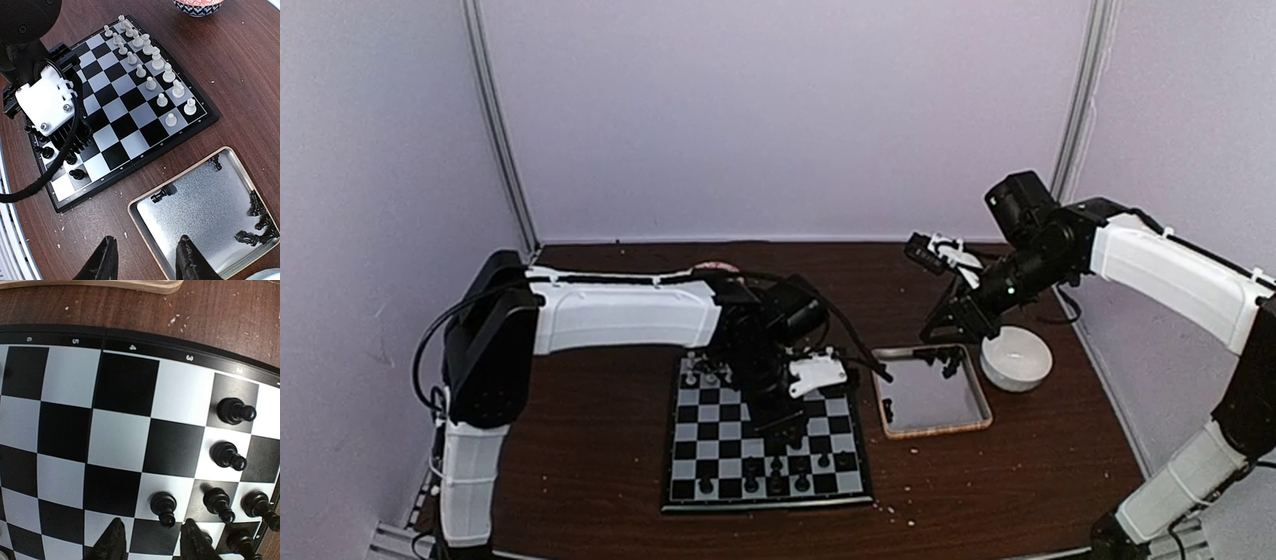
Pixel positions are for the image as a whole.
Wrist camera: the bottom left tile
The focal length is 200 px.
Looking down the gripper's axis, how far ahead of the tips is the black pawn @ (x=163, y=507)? The black pawn @ (x=163, y=507) is 13 millimeters ahead.
